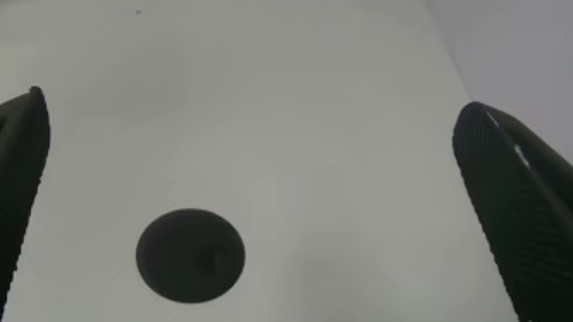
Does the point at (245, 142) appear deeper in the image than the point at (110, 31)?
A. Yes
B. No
B. No
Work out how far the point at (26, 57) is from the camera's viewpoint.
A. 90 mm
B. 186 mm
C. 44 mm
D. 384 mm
D. 384 mm
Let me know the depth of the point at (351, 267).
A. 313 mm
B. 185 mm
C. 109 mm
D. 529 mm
A. 313 mm
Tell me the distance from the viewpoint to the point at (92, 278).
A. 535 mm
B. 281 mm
B. 281 mm
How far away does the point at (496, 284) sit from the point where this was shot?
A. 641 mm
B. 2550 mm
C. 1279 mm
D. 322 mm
D. 322 mm
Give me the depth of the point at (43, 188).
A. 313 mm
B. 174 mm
A. 313 mm
